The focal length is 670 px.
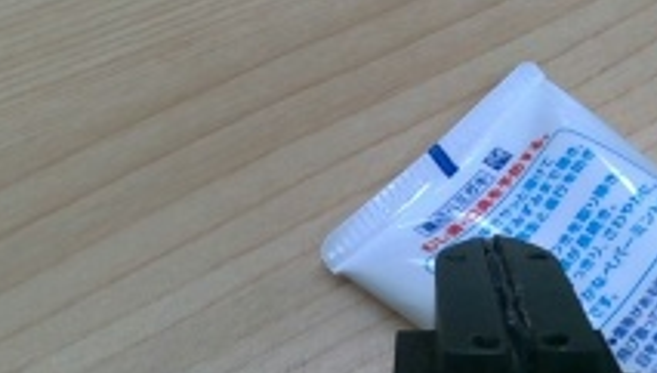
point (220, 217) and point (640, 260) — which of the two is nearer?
point (640, 260)

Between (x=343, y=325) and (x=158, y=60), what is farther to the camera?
(x=158, y=60)

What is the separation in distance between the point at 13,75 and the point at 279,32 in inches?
2.28

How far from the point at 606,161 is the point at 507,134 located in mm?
19

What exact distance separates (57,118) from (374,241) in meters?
0.078

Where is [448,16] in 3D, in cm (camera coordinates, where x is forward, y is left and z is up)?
(16.0, -2.9, 4.0)

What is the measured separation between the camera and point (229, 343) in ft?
0.412

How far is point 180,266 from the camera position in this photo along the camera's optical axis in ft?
0.439

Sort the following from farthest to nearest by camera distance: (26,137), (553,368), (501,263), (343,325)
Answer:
(26,137), (343,325), (501,263), (553,368)

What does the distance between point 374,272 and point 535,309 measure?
0.039 m

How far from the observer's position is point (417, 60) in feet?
0.506

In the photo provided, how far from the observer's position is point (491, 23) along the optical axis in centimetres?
15.8

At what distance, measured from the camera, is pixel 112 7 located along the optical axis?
6.55 inches

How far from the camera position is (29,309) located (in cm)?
13.2

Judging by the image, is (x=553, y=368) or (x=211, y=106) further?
(x=211, y=106)

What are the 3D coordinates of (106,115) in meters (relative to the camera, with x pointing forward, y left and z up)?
(0.152, 0.046, 0.015)

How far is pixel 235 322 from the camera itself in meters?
0.128

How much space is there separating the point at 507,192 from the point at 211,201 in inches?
2.37

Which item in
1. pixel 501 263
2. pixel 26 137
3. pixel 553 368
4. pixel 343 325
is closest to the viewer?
pixel 553 368

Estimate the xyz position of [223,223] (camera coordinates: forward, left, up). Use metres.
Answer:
(0.138, 0.020, -0.008)

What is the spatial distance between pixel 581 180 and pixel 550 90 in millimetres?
24

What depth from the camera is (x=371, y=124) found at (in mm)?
147

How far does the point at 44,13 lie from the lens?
0.547 ft
